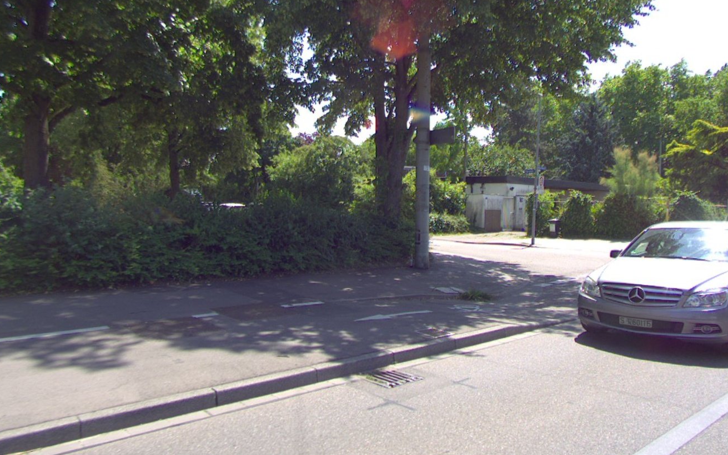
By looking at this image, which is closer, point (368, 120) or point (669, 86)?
point (368, 120)

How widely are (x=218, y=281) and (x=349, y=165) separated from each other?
98.1 feet

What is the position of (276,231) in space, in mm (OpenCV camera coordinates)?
(-1705, 74, 10644)

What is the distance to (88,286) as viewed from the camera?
324 inches

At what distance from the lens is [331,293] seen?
8.94 meters

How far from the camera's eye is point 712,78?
75748mm

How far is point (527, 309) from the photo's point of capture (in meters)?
8.80

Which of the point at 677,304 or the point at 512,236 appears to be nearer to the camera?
the point at 677,304

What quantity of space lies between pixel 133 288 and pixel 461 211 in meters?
27.2

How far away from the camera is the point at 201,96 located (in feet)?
51.2

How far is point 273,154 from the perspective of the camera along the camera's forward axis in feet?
153

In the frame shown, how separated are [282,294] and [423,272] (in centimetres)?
473

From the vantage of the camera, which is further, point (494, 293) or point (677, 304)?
point (494, 293)

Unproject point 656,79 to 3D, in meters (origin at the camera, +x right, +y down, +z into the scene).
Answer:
(38.68, -18.87, 74.45)

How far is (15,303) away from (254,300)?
3.11 metres

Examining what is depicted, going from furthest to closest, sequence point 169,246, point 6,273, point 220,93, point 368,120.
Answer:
point 368,120 → point 220,93 → point 169,246 → point 6,273

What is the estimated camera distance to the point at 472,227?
3259 centimetres

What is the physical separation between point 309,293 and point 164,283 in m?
2.43

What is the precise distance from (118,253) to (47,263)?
3.32 feet

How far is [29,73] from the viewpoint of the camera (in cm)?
1202

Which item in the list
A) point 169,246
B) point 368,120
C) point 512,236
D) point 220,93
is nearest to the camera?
point 169,246

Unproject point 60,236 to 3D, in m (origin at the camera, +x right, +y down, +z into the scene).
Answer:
(-4.45, 0.14, 7.91)

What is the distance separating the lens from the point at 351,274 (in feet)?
36.8
